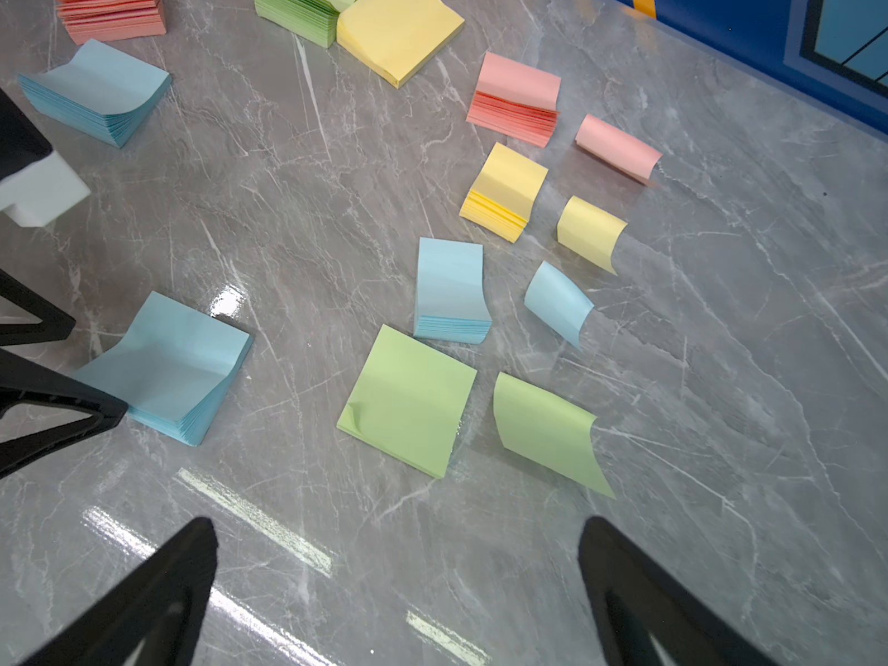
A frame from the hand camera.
The width across the green page at column 407, row 399 works out to 8 cm.
